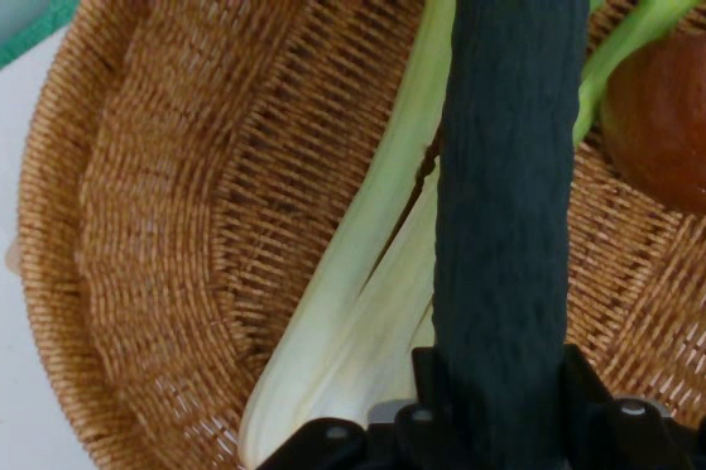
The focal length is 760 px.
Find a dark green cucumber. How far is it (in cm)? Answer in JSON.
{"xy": [518, 49], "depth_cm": 17.1}
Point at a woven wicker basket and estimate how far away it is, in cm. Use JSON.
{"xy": [203, 139], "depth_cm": 30.5}
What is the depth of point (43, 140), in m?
0.259
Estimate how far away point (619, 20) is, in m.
0.297
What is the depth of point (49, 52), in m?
0.313
